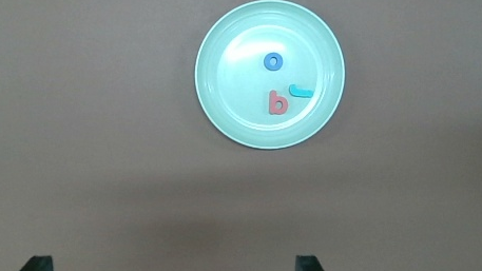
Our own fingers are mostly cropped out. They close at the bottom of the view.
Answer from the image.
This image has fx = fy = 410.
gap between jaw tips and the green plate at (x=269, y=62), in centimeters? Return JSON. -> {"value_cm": 42.3}
